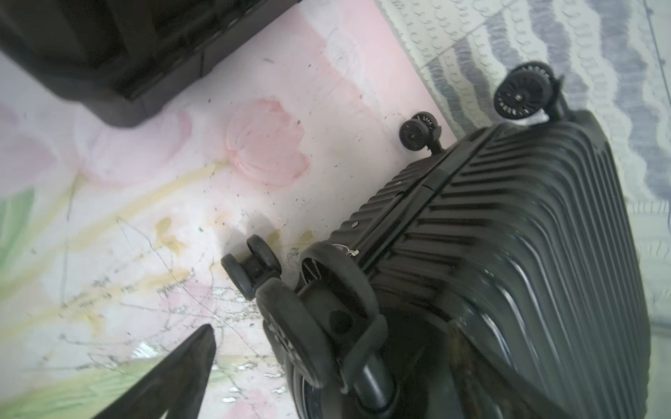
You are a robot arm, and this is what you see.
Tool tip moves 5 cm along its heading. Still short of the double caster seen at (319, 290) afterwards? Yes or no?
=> No
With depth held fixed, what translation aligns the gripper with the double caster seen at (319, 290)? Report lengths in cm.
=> Left 0.6 cm and up 0.2 cm
